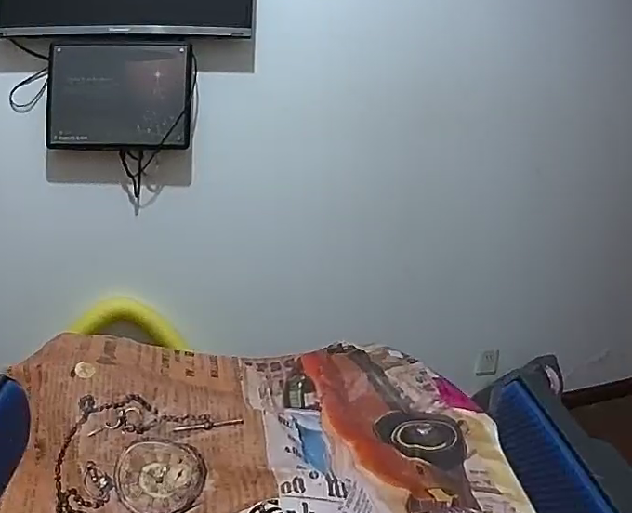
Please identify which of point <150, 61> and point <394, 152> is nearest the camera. Point <150, 61>
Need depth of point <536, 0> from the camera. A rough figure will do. Roughly 174 cm
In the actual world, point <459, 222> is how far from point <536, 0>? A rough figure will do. Roughly 83 cm
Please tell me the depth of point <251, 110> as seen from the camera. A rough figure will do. Roughly 157 cm
